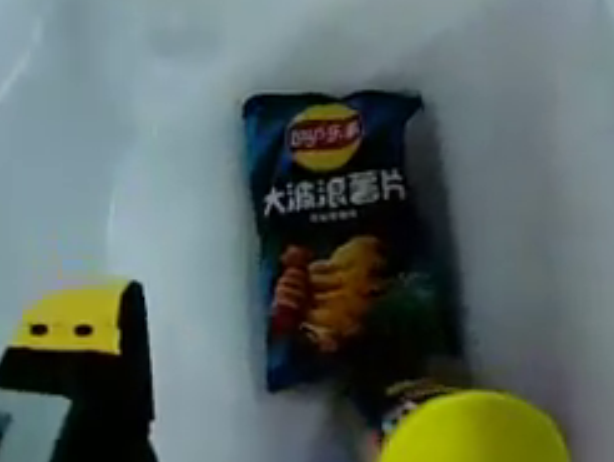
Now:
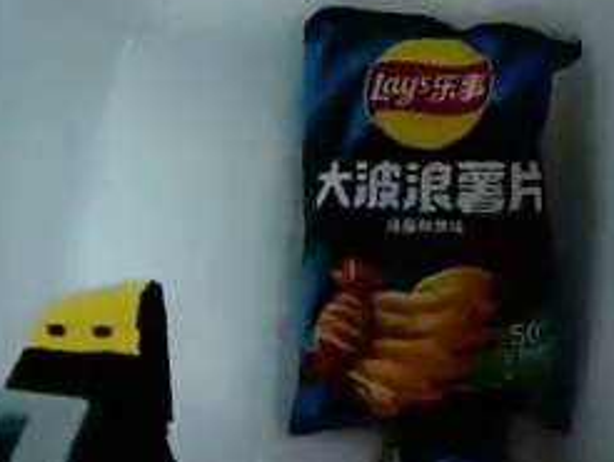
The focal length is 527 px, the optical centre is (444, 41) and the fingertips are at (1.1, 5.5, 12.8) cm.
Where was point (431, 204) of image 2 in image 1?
[335, 203]
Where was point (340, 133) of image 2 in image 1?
[273, 170]
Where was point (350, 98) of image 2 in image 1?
[277, 148]
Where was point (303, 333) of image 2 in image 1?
[266, 305]
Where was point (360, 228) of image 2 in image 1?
[294, 223]
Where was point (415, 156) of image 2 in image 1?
[321, 175]
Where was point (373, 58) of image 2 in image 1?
[288, 121]
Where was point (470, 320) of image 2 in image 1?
[370, 272]
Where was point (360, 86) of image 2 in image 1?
[282, 139]
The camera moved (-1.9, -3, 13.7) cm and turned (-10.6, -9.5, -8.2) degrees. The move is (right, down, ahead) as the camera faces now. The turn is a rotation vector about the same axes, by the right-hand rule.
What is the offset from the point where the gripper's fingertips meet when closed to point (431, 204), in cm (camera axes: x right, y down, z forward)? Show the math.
In image 1: (335, 203)
Lens distortion: small
Corrected for the turn = (335, 203) rotated by (10.6, 9.5, 8.2) degrees = (412, 89)
Parallax in y = 89 - 204 = -115 px
Pixels from centre = 89 - 41 = 48 px
Depth = (focal length * move down - pixels from centre * move ahead) / parallax = (527 * (-3) - 48 * 13.7) / (-115) = (-1581 - 657.6) / (-115) = -2238.6 / (-115) = 19.5 cm
Right of the camera ~ -0.5 cm
Down from the camera ~ 6.3 cm
From the fingertips = (right, down, depth) - fingertips = (-0.5, 6.3, 19.5) - (1.1, 5.5, 12.8) = (-1.6, 0.8, 6.7) cm
Is that point where the fingertips would close? no
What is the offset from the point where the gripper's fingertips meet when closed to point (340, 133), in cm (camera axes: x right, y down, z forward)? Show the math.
In image 1: (273, 170)
Lens distortion: too large to triangulate
Depth by eye ~ 21.9 cm
Right of the camera = (x - centre x) * depth / focal length = (340 - 444) * 21.9 / 527 = -4.3 cm
Down from the camera = (y - centre y) * depth / focal length = (133 - 41) * 21.9 / 527 = 3.8 cm
From the fingertips = (right, down, depth) - fingertips = (-4.3, 3.8, 21.9) - (1.1, 5.5, 12.8) = (-5.4, -1.7, 9.1) cm
Is that point where the fingertips would close? no
